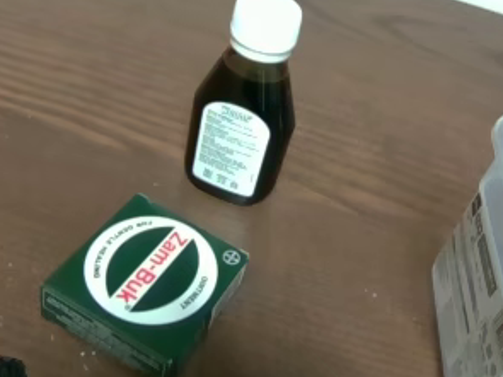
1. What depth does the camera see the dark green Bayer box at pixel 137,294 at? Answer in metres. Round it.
0.23 metres
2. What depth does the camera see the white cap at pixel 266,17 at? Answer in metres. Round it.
0.24 metres
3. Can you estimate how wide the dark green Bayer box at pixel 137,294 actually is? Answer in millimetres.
64 millimetres
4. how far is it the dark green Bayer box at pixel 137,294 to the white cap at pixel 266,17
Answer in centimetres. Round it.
13 centimetres
